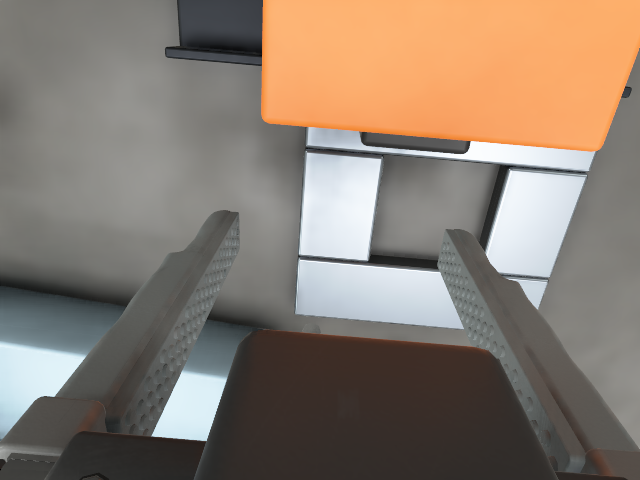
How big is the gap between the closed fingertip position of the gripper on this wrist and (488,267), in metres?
0.06

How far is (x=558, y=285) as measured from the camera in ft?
0.75

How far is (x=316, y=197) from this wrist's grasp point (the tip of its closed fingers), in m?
0.04

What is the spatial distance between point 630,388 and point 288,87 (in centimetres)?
28.6

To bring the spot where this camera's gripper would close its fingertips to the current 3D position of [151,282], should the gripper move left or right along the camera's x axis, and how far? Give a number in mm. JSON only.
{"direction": "left", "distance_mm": 54}

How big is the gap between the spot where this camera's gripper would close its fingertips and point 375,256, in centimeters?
5.8

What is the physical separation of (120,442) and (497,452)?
5.0cm

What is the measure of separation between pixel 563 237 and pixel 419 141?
0.13 metres

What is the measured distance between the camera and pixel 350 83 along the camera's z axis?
0.304ft

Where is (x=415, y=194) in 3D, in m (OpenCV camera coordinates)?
(0.048, -0.023, 0.209)

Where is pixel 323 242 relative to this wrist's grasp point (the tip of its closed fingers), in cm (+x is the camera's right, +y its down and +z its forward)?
(-0.6, 0.2, 4.1)

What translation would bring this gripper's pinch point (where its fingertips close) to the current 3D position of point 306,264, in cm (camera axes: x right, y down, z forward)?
(-1.5, 1.3, 4.7)

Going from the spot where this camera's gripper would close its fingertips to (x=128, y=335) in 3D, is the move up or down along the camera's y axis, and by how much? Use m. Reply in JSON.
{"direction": "down", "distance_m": 0.022}

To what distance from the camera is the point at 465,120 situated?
0.10 m

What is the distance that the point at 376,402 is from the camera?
0.04 m

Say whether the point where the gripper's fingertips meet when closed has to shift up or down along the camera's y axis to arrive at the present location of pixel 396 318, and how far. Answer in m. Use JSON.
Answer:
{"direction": "down", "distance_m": 0.043}

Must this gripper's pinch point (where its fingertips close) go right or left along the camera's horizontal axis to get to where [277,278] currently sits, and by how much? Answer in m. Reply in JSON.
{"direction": "left", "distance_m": 0.032}

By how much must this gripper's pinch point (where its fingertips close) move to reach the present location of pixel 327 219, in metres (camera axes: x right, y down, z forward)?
(-0.004, -0.010, 0.035)

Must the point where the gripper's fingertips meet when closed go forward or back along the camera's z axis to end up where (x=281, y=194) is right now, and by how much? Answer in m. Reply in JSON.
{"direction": "forward", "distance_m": 0.044}

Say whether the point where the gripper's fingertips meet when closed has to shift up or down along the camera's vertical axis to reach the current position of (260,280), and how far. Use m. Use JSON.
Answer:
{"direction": "down", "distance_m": 0.023}
